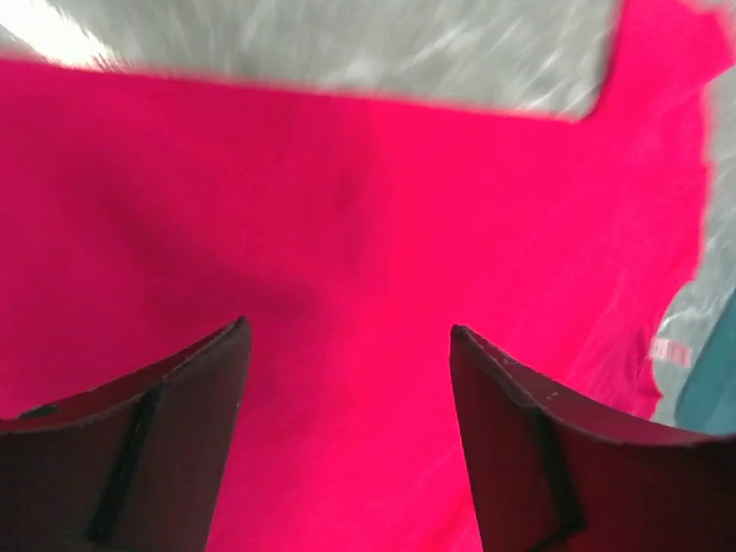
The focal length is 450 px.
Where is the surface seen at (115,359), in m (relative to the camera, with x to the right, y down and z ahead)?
(-0.108, 0.035, 0.192)

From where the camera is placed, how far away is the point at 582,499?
58mm

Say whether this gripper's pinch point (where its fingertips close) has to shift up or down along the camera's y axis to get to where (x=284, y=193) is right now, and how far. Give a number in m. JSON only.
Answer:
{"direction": "up", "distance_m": 0.058}

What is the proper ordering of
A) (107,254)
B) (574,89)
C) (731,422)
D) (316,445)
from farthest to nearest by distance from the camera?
(731,422)
(574,89)
(316,445)
(107,254)

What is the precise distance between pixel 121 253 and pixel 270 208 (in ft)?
0.22

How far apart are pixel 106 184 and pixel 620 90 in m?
0.35

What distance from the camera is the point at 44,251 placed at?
166 millimetres

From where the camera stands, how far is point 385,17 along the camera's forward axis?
0.717 ft

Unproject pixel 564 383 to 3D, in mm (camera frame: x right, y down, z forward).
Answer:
(186, 99, 422)

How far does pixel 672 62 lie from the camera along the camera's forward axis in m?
0.37

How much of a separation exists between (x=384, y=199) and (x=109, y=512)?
7.88 inches

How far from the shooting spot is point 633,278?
439 mm

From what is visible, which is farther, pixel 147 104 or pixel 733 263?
pixel 733 263

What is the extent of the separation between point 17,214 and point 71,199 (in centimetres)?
1.8

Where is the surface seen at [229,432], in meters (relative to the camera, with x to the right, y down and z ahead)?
(-0.040, 0.045, 0.129)

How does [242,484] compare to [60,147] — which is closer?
[60,147]

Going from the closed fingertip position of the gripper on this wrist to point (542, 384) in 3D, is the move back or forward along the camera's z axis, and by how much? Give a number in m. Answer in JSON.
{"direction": "back", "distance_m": 0.056}

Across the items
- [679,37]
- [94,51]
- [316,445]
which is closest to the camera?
[94,51]

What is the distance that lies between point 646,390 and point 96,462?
621 millimetres

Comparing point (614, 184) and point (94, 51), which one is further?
point (614, 184)

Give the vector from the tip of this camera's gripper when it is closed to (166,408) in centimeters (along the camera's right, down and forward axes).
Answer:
(-3.4, 0.8, -6.1)

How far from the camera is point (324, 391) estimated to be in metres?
0.26

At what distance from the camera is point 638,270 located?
440 millimetres

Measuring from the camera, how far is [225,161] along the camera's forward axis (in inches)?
7.63

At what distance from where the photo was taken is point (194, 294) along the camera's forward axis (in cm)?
20.3

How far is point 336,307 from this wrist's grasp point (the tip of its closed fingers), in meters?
0.10

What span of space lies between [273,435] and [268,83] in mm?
181
